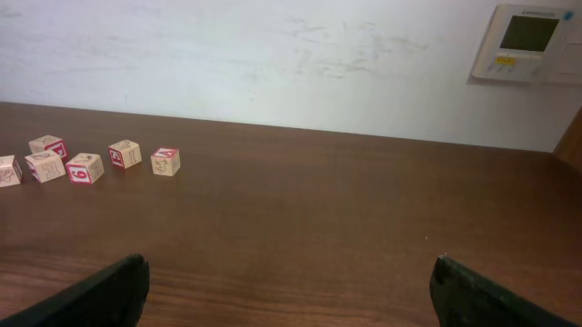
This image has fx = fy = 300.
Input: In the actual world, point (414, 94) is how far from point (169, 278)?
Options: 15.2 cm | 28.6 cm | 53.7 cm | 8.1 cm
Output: 53.7 cm
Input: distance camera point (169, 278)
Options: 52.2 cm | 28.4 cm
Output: 28.4 cm
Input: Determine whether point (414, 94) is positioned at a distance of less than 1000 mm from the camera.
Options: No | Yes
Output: Yes
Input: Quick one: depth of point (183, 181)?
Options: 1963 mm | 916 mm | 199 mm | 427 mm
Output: 427 mm
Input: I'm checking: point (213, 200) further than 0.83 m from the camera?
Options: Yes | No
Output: No
